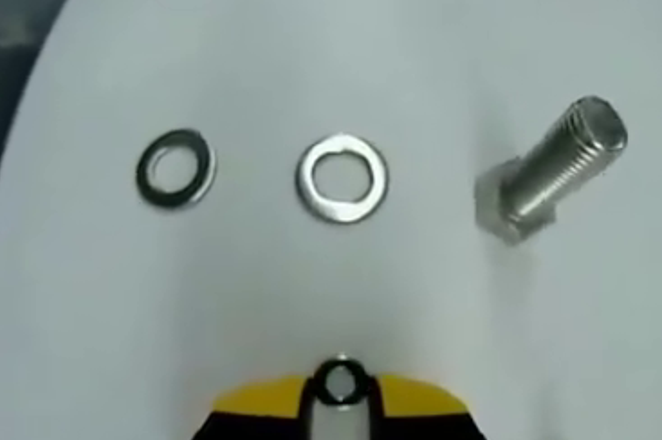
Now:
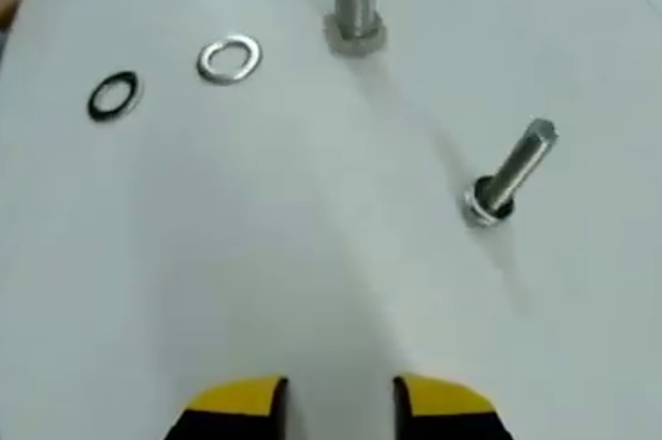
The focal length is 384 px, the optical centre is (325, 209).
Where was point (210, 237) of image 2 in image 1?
hidden
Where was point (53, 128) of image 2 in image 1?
[89, 178]
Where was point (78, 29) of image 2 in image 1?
[152, 22]
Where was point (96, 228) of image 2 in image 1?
[125, 359]
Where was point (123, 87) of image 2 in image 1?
[189, 159]
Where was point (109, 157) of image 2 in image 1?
[153, 269]
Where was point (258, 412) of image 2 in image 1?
on the gripper
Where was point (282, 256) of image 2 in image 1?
out of view
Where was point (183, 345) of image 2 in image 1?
out of view
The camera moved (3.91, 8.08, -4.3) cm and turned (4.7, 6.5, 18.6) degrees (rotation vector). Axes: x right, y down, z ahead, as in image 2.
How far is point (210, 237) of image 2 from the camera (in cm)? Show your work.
Match in image 1: hidden, so can't triangulate
Estimated depth ~ 14.8 cm
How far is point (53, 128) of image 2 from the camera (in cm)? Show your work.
Match in image 1: (89, 178)
Lens distortion: too large to triangulate
Estimated depth ~ 17.6 cm
